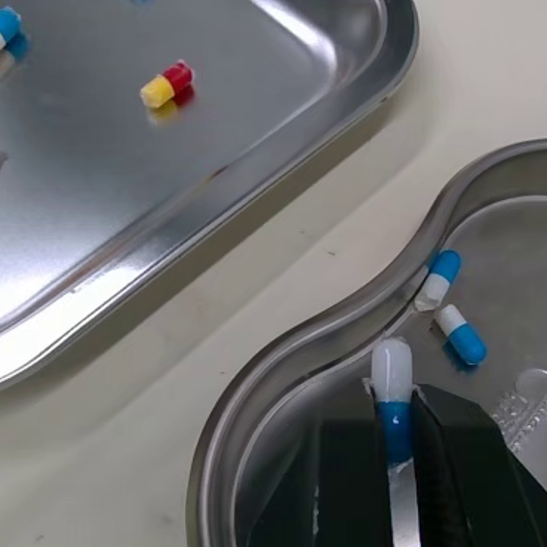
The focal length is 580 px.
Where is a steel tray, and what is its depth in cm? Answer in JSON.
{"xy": [107, 187], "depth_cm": 18.3}
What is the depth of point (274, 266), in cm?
17.7
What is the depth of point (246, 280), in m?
0.17
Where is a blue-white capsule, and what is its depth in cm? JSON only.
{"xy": [443, 269], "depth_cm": 17.0}
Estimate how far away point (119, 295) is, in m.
0.14
